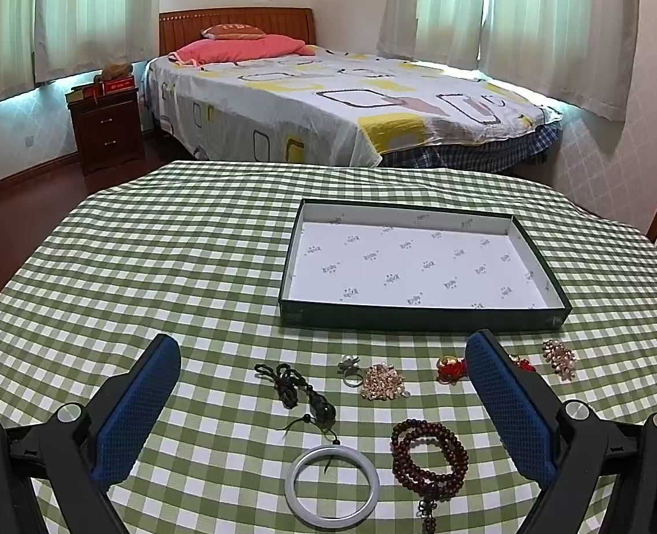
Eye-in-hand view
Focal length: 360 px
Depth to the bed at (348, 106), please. 848 millimetres.
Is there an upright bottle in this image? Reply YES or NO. NO.
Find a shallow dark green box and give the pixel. (420, 315)
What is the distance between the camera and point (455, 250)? 478 millimetres.
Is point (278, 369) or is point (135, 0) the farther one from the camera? Point (135, 0).
